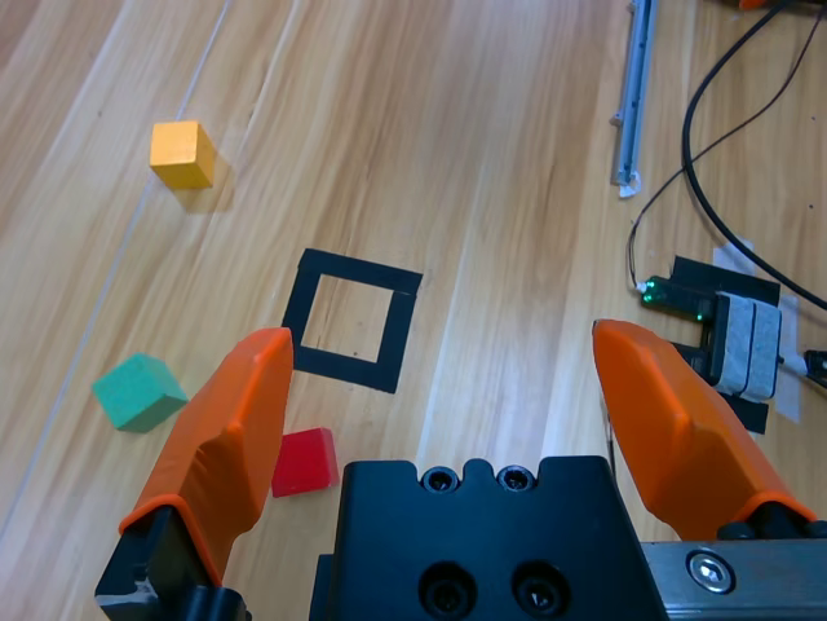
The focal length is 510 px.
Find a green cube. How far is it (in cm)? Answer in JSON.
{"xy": [138, 393], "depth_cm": 35.7}
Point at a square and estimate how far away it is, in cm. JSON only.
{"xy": [317, 264], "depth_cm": 42.7}
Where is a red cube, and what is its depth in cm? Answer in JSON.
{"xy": [305, 466], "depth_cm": 34.3}
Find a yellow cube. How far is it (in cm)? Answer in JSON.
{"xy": [182, 152], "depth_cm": 41.3}
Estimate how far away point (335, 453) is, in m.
0.384
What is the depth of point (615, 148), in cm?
45.7
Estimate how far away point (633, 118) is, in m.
0.452
